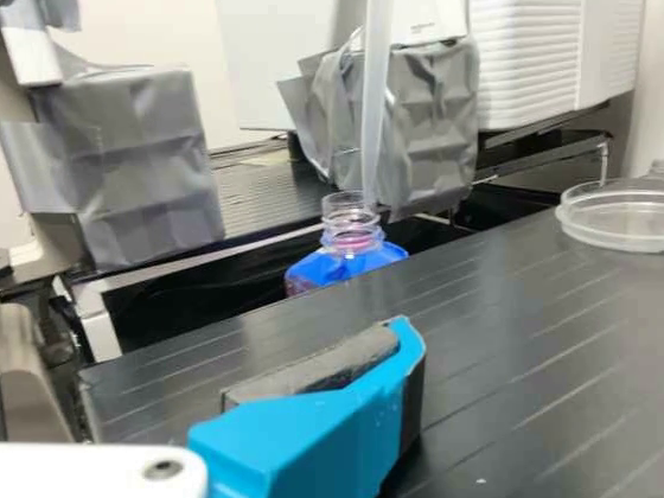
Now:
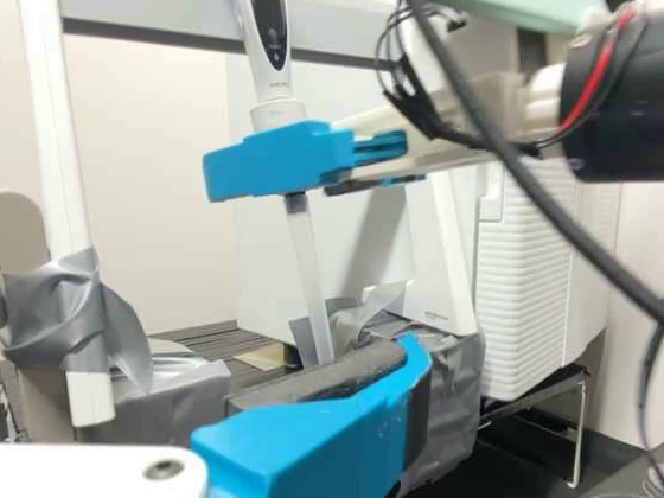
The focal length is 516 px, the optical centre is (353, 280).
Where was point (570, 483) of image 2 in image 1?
hidden
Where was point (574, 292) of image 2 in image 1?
[591, 20]
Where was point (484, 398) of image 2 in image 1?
[483, 133]
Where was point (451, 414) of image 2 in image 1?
[443, 138]
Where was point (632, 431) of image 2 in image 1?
hidden
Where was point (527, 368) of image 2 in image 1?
[530, 94]
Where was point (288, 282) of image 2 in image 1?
[278, 58]
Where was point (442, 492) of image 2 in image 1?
hidden
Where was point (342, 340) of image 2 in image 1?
[326, 81]
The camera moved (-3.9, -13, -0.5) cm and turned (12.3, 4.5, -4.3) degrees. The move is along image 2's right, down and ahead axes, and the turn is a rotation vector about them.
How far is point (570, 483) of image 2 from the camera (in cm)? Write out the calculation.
Match in image 1: hidden, so can't triangulate
Depth ≈ 67.5 cm
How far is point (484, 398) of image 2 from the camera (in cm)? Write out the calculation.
Match in image 1: (483, 133)
Lens distortion: small
Corrected for the turn = (483, 133) rotated by (-12.3, -4.5, 4.3) degrees = (443, 257)
Shift in y = 257 - 398 = -141 px
Pixels from centre = 257 - 280 = -23 px
Depth = (focal length * move down - pixels from centre * move ahead) / shift = (516 * (-13) - (-23) * (-0.5)) / (-141) = (-6708 - 11.5) / (-141) = -6719.5 / (-141) = 47.7 cm
